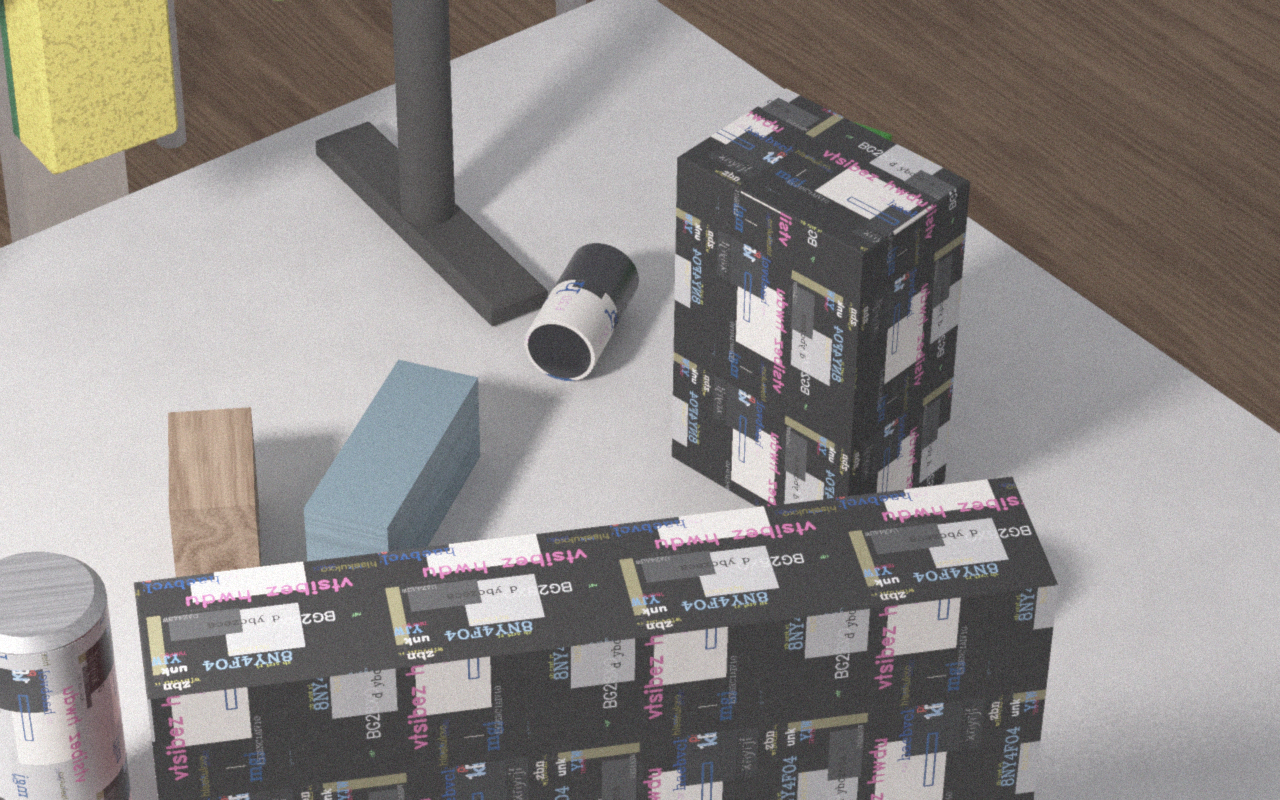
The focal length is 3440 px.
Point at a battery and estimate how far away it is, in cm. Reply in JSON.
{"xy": [581, 312], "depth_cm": 151.2}
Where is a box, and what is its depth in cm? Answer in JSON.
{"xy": [814, 307], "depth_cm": 136.9}
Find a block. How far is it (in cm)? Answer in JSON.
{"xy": [398, 466], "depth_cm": 141.1}
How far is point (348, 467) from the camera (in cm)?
141.0
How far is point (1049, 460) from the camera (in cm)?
148.6
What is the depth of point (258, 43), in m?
3.396
